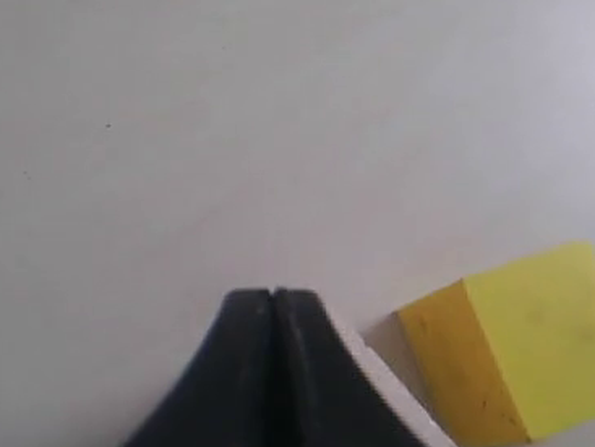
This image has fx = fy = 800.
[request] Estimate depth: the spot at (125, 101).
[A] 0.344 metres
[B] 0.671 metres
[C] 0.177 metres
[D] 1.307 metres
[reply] A
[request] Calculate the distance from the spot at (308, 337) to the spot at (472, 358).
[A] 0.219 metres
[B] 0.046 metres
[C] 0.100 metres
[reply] A
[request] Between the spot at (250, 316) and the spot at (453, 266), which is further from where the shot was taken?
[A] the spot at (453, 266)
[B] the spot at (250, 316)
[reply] A
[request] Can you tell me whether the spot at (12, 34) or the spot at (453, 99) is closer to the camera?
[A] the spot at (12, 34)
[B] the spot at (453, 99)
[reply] A
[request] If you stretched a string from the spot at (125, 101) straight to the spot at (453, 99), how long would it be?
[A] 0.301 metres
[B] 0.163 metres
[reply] B
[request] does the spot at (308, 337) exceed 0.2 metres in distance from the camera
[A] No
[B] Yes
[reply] A
